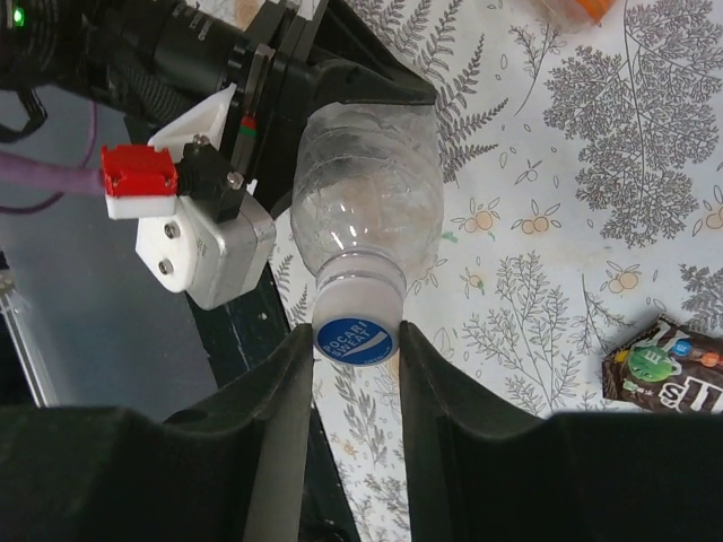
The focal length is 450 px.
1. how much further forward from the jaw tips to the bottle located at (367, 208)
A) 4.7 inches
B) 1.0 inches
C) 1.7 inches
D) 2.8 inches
C) 1.7 inches
